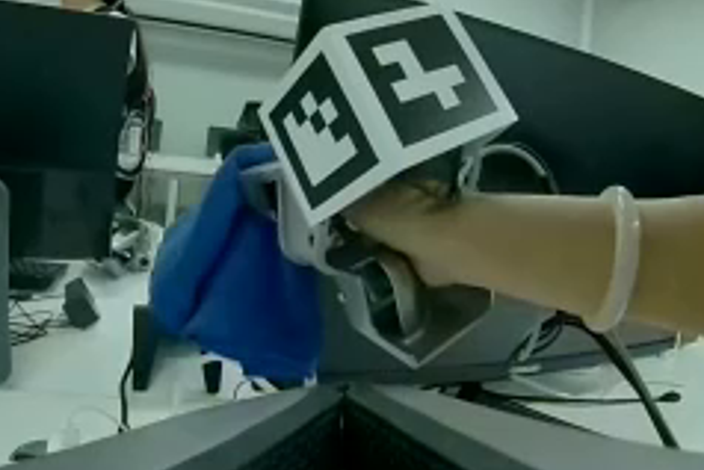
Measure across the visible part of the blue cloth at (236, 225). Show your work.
True size: about 14.4 cm
Edges: (236, 152), (236, 362)
Size in the image = 362 - 152 = 210 px
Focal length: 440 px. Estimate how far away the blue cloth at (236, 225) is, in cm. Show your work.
Distance from the camera = focal length * true size / size in the image = 440 * 14.4 / 210 = 30.2 cm
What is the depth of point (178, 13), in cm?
315.5
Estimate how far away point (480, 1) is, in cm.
347.1
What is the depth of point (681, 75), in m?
2.88
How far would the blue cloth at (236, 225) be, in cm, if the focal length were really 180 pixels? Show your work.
Distance from the camera = focal length * true size / size in the image = 180 * 14.4 / 210 = 12.3 cm
